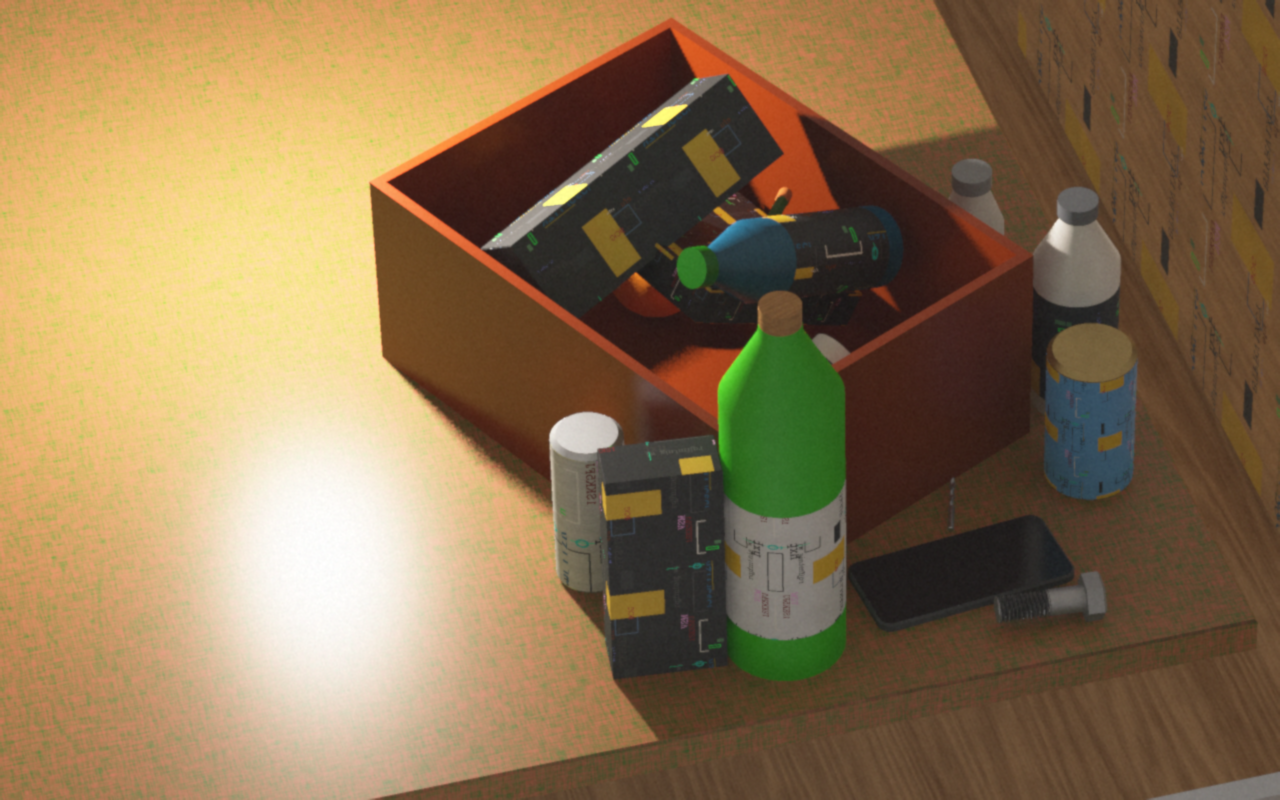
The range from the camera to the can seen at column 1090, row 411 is 13.6 ft.
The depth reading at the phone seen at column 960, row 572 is 13.5 ft.
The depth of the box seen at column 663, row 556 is 13.1 ft.
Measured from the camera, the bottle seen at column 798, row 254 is 13.6 ft away.
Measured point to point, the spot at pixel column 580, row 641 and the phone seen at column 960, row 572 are 0.9 ft apart.
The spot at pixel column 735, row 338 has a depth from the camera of 14.2 ft.
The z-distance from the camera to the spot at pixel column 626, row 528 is 13.0 ft.
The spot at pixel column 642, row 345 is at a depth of 14.2 ft.
